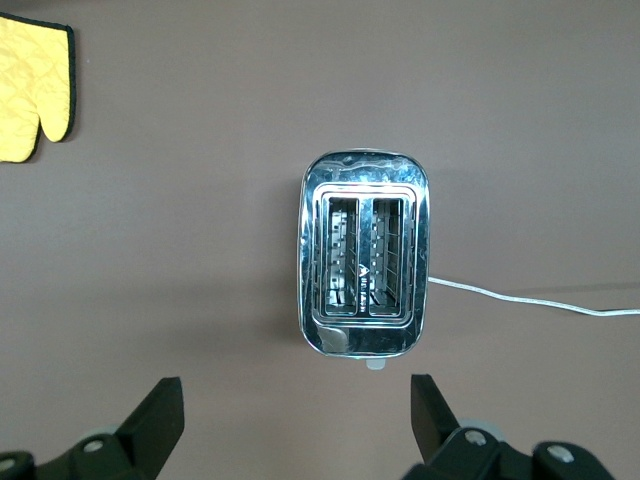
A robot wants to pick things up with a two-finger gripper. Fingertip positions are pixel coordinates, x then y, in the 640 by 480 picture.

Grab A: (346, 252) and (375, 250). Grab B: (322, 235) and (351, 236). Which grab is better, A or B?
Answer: A

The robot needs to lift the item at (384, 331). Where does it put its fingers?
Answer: [[345, 252], [375, 253]]

